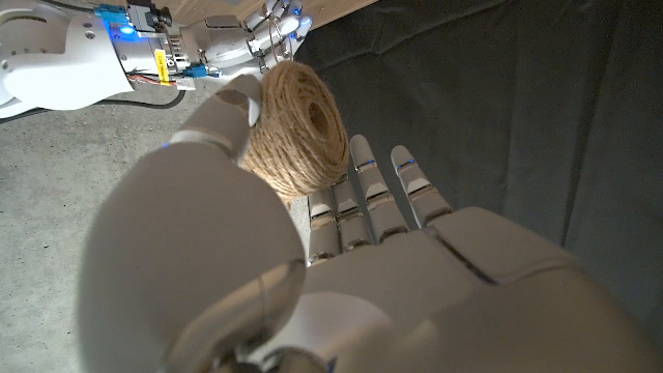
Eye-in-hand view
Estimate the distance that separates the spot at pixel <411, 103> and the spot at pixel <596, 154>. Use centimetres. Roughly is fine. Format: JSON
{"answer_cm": 31}
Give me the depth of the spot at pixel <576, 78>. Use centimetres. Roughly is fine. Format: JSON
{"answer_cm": 33}
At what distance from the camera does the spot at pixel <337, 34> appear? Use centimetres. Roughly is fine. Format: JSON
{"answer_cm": 68}
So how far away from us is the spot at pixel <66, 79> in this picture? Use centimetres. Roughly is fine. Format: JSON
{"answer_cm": 25}
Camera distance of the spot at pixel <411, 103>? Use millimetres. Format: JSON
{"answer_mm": 536}
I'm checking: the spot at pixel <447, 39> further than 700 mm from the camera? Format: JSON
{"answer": false}
